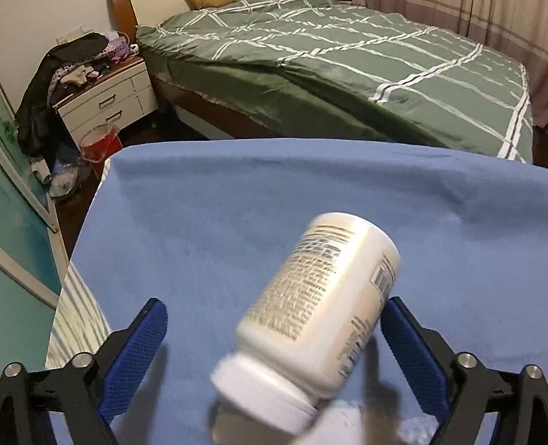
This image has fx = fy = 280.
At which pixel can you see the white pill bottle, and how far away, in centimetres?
[318, 314], 8.4 cm
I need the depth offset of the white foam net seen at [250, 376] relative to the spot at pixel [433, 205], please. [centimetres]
Not in frame
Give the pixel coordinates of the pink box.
No pink box visible
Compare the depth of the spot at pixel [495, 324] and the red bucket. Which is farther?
The red bucket
